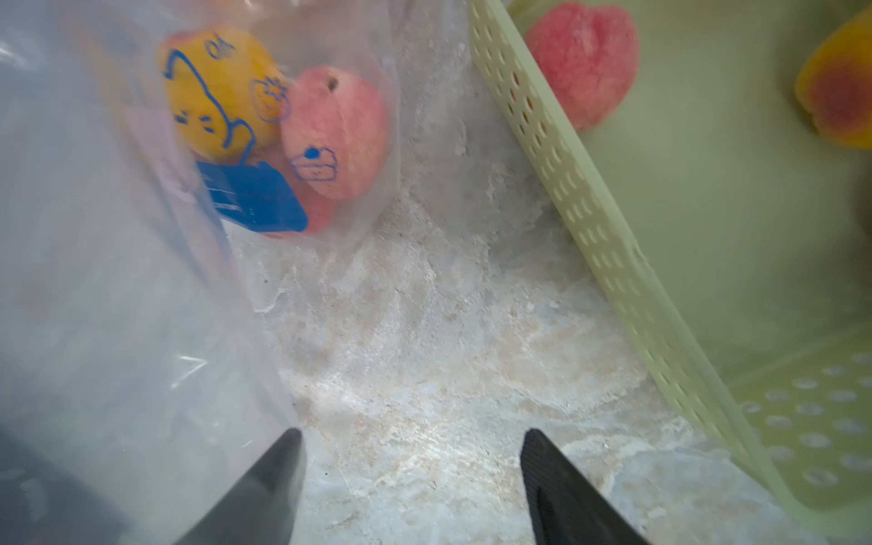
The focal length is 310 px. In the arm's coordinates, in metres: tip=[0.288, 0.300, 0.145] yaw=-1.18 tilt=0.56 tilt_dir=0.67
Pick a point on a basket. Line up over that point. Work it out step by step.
Basket: at (589, 212)
Spot straight below the gripper: (450, 359)
Error right in the image ≈ 0.077 m
Error up in the image ≈ 0.084 m
Image right, in the arm's axes = (cos(yaw), sin(yaw)) = (cos(-1.18), sin(-1.18)) = (0.381, -0.925)
Image up, in the arm's axes = (-sin(yaw), cos(yaw)) = (0.925, 0.381)
Move = error right × image right + error up × image up = 0.077 × (0.381, -0.925) + 0.084 × (0.925, 0.381) = (0.107, -0.039) m
Target = tip + move = (0.288, 0.300) + (0.107, -0.039) = (0.395, 0.261) m
Distance to move = √(0.107² + (-0.039)²) = 0.114 m
Lined up to begin with (within 0.02 m)? 0.114 ≥ 0.02, so no
